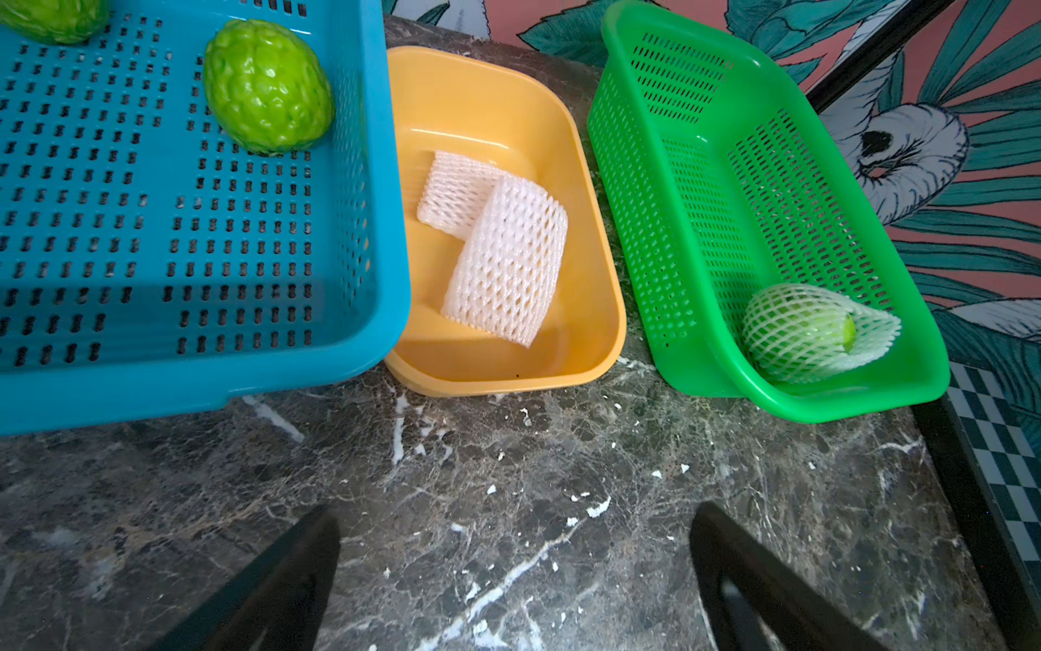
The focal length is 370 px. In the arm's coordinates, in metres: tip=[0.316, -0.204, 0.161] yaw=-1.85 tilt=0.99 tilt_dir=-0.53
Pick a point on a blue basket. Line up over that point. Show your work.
Blue basket: pixel (204, 272)
Where the gripper would land: (424, 519)
Offset right in the image ≈ -0.145 m
Offset up in the image ≈ 0.125 m
Image right, in the arm's axes = (cos(yaw), sin(yaw)) = (cos(-1.85), sin(-1.85)) = (-0.276, -0.961)
Image up, in the arm's axes = (-sin(yaw), cos(yaw)) = (0.961, -0.276)
Move = offset right · image right + offset up · image up = -0.145 · (-0.276, -0.961) + 0.125 · (0.961, -0.276) = (0.160, 0.105) m
Target = tip + move = (0.316, -0.204) + (0.160, 0.105) = (0.476, -0.099) m
Distance to move = √(0.160² + 0.105²) = 0.191 m
Lined up already (within 0.02 m)? 0.191 ≥ 0.02, so no
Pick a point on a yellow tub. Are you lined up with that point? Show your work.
Yellow tub: pixel (475, 109)
Where the gripper would land: (424, 519)
Offset right in the image ≈ 0.007 m
Offset up in the image ≈ 0.292 m
Image right, in the arm's axes = (cos(yaw), sin(yaw)) = (cos(-1.85), sin(-1.85)) = (-0.276, -0.961)
Image up, in the arm's axes = (-sin(yaw), cos(yaw)) = (0.961, -0.276)
Move = offset right · image right + offset up · image up = 0.007 · (-0.276, -0.961) + 0.292 · (0.961, -0.276) = (0.279, -0.087) m
Target = tip + move = (0.316, -0.204) + (0.279, -0.087) = (0.595, -0.291) m
Distance to move = √(0.279² + (-0.087)²) = 0.292 m
Lined up (within 0.02 m)? 0.292 ≥ 0.02, so no
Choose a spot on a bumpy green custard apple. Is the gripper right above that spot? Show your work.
Bumpy green custard apple: pixel (269, 91)
Where the gripper would land: (424, 519)
Offset right in the image ≈ -0.124 m
Offset up in the image ≈ 0.213 m
Image right, in the arm's axes = (cos(yaw), sin(yaw)) = (cos(-1.85), sin(-1.85)) = (-0.276, -0.961)
Image up, in the arm's axes = (-sin(yaw), cos(yaw)) = (0.961, -0.276)
Move = offset right · image right + offset up · image up = -0.124 · (-0.276, -0.961) + 0.213 · (0.961, -0.276) = (0.239, 0.060) m
Target = tip + move = (0.316, -0.204) + (0.239, 0.060) = (0.555, -0.144) m
Distance to move = √(0.239² + 0.060²) = 0.246 m
Lined up (within 0.02 m)? 0.246 ≥ 0.02, so no
